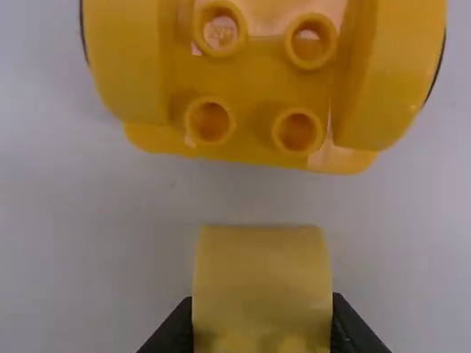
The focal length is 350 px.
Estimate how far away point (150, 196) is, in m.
0.093
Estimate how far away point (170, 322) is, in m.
0.075
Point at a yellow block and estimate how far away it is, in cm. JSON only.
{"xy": [263, 296], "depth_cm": 7.7}
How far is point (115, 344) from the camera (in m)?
0.104
